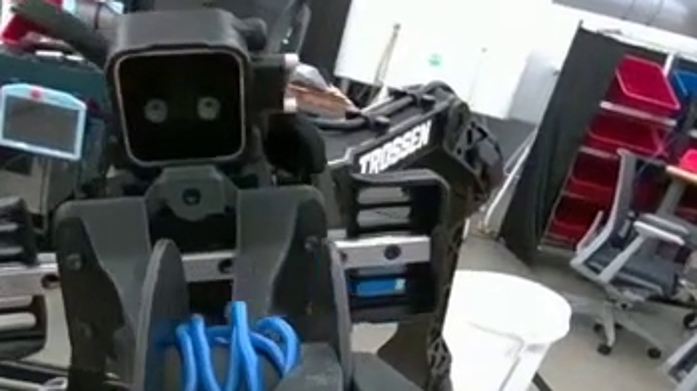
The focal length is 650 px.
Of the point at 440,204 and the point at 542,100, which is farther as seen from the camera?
the point at 542,100

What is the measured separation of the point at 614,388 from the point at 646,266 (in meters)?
0.809

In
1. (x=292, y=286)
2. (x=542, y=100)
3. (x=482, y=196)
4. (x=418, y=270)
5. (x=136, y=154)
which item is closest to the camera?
(x=292, y=286)

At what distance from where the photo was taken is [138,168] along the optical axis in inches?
9.29

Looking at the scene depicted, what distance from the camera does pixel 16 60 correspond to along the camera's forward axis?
2.196 meters

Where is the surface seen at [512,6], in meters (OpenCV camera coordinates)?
(1.185, -1.371, 5.066)

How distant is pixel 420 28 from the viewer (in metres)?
5.000

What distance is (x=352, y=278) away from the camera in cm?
25.4

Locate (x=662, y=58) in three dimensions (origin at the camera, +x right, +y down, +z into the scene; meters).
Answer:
(2.182, -0.940, 4.886)

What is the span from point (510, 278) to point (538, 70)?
3.488 metres

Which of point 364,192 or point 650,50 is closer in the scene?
point 364,192

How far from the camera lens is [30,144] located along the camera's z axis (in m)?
2.241

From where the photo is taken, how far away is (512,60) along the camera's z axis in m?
5.168

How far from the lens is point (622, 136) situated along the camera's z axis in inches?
183.32

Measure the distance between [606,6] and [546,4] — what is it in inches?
26.30

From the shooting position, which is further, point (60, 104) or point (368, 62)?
point (368, 62)

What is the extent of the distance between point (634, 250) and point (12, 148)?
3023 millimetres

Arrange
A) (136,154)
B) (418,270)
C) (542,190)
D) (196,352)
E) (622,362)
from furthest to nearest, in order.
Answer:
(542,190), (622,362), (418,270), (136,154), (196,352)

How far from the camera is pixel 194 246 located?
22.9cm

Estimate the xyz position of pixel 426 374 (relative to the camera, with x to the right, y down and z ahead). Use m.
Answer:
(0.083, 0.193, 0.690)

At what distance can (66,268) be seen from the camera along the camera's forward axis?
208 mm

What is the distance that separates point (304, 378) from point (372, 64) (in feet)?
16.544

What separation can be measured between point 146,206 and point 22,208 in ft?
0.145
